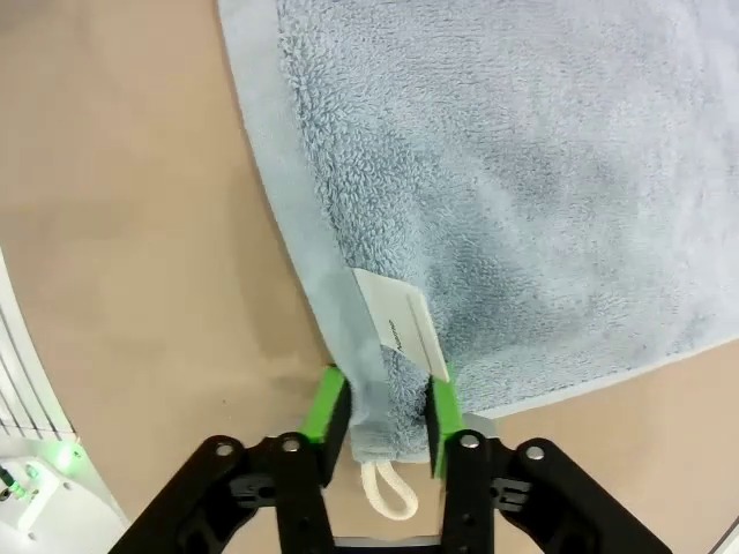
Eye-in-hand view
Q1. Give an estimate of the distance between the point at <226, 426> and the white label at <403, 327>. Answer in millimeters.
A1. about 86 millimeters

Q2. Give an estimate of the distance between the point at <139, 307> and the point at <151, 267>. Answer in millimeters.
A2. about 18 millimeters

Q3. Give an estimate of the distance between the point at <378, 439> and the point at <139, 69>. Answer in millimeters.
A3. about 161 millimeters

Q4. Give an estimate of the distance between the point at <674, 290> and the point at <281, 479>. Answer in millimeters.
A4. about 178 millimeters

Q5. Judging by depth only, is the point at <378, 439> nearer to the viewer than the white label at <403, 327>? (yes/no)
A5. no

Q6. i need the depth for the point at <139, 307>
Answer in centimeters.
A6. about 13.7 centimeters

